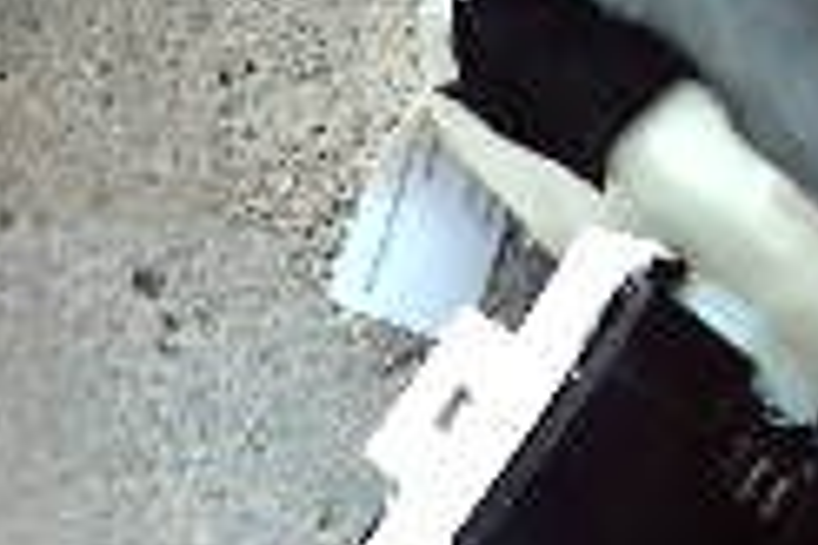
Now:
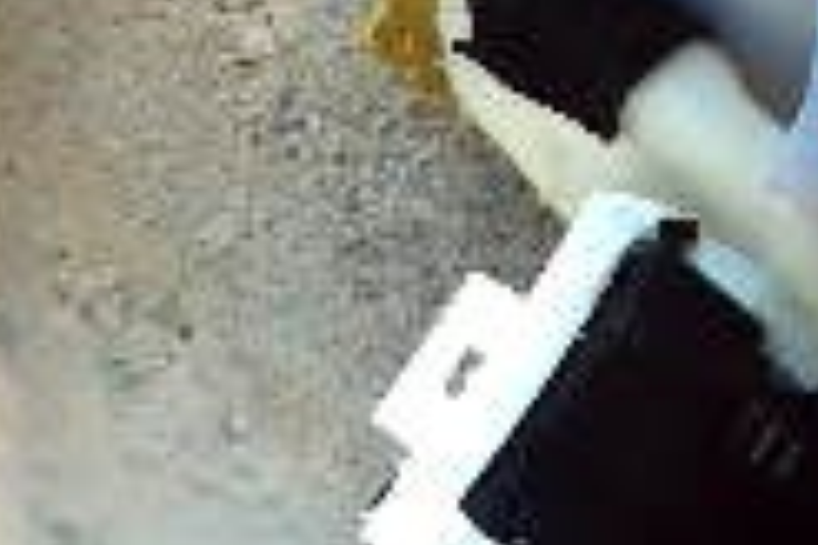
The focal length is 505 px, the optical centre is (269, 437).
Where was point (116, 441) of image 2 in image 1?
out of view
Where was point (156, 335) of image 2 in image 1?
out of view
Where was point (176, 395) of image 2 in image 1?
out of view
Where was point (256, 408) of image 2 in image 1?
out of view
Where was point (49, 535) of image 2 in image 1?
out of view
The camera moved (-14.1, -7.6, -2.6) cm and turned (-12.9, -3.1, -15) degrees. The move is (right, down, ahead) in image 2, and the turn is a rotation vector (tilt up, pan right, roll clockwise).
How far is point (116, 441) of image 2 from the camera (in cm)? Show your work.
In image 1: out of view, so can't triangulate
Depth by eye ≈ 13.9 cm
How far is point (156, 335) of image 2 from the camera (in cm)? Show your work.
In image 1: out of view, so can't triangulate
Depth by eye ≈ 11.8 cm
